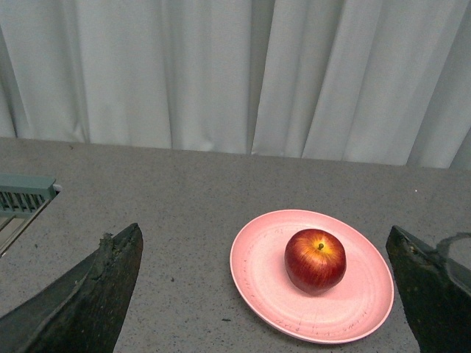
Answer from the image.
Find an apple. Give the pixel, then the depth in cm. x=316, y=260, 36.4 cm
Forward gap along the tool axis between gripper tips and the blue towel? I can't tell, because I don't see any blue towel.
